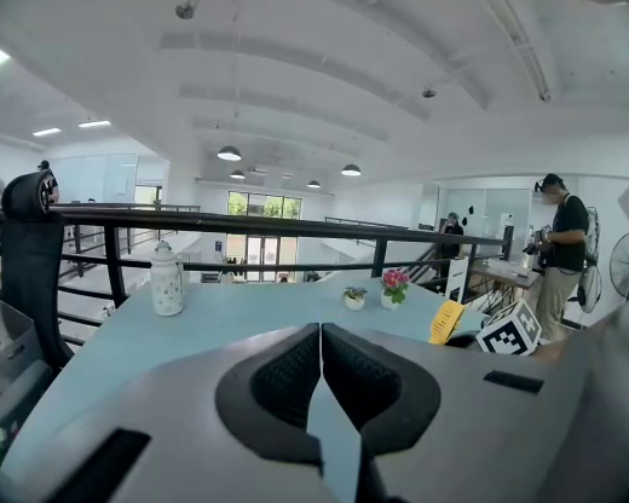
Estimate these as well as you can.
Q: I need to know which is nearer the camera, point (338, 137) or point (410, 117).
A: point (410, 117)
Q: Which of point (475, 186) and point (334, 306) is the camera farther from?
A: point (475, 186)
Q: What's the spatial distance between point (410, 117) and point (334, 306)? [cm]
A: 489
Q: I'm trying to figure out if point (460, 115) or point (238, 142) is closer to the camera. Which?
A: point (460, 115)
